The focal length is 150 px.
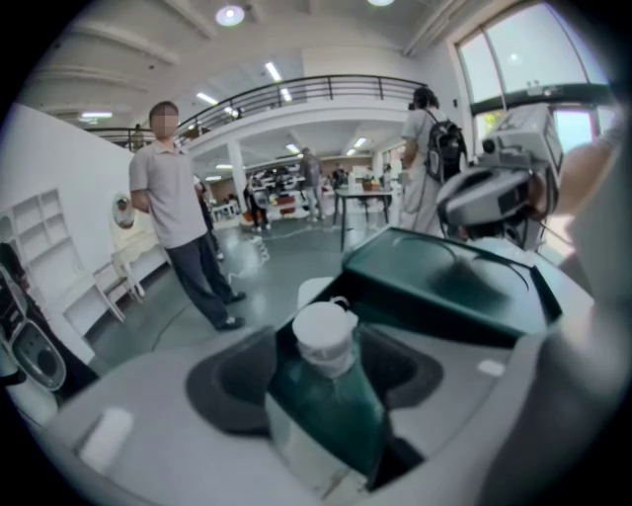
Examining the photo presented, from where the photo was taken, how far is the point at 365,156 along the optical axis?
19.042 feet

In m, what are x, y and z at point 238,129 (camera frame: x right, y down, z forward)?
(-1.948, -3.032, 2.794)

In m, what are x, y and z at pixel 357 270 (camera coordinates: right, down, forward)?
(0.045, 0.020, 0.160)

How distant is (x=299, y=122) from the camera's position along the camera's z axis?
2.713 meters

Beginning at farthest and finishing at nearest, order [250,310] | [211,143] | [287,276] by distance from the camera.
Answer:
[211,143], [287,276], [250,310]

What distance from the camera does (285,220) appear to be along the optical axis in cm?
387.5

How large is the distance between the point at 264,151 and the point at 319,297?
264.76 inches

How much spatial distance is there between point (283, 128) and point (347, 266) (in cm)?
416.2

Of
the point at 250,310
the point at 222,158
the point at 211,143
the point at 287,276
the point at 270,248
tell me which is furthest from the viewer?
the point at 222,158

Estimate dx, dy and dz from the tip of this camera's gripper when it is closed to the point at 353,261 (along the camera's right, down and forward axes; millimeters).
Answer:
(35, -43, 65)

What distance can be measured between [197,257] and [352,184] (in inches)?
67.55

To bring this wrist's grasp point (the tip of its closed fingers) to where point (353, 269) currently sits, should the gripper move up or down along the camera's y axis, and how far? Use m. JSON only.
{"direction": "up", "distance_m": 0.035}

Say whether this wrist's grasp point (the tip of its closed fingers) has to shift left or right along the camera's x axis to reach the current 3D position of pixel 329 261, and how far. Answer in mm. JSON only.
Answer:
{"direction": "right", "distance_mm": 135}

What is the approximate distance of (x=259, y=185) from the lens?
115.52 inches

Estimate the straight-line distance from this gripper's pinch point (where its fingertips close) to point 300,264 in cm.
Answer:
168.5

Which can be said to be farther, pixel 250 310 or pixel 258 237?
pixel 258 237

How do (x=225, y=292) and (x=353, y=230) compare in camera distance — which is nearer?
(x=225, y=292)

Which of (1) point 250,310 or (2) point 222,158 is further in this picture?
(2) point 222,158

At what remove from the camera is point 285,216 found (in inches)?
176.83

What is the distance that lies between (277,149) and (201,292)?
245.78 inches

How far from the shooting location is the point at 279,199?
174.82 inches

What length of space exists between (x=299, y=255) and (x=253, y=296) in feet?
2.811

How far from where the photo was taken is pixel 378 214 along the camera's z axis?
11.377 feet

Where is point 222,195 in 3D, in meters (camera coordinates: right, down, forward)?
(-5.032, -3.053, 6.836)

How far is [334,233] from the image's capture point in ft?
8.635

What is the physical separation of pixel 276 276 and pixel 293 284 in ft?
0.867

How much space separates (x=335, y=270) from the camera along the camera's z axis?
63.05 inches
